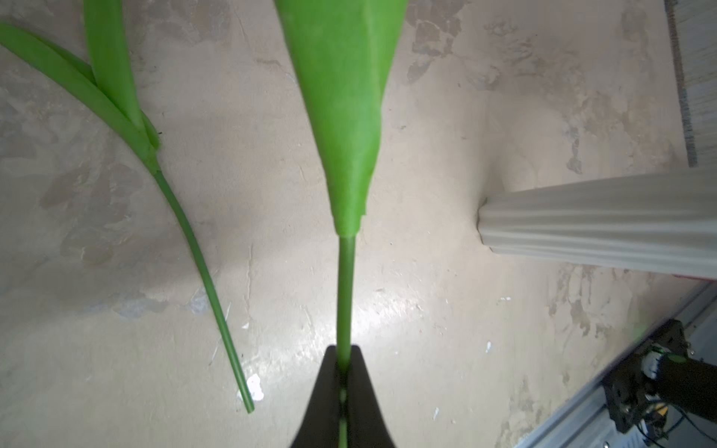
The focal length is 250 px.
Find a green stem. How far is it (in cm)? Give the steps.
Position in the image: (347, 243)
Endpoints: (342, 373), (347, 237)
Span in pixels = sqrt((347 - 342)^2 + (373 - 237)^2) = 136 px
Real span ≈ 4.1 cm
Depth = focal length * real span / span in pixels = 250 * 4.1 / 136 = 7.5 cm
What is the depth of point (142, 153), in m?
0.148
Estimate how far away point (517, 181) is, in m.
0.277
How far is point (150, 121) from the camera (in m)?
0.158
